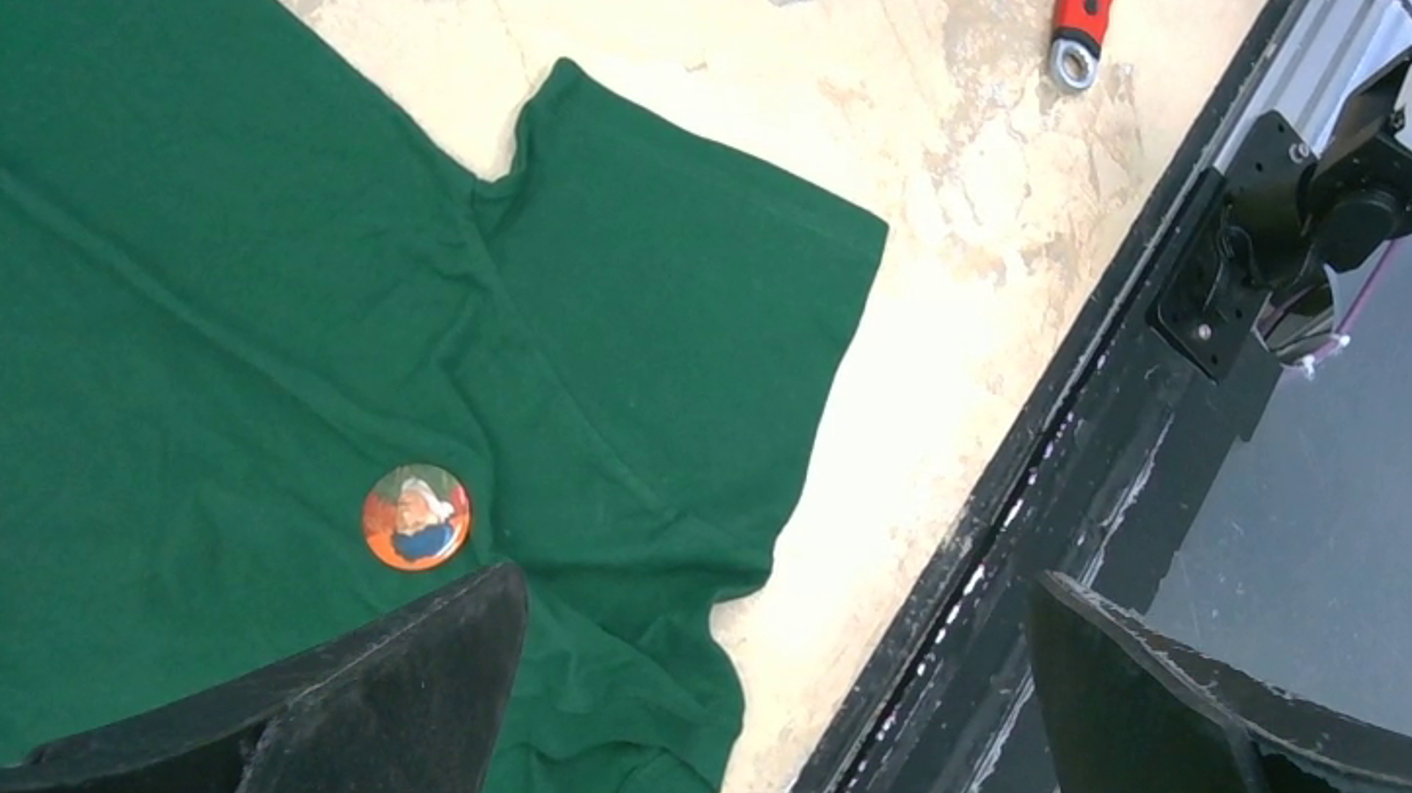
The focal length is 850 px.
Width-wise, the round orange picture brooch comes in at 4.3 centimeters.
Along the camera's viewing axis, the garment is 34.1 centimeters out.
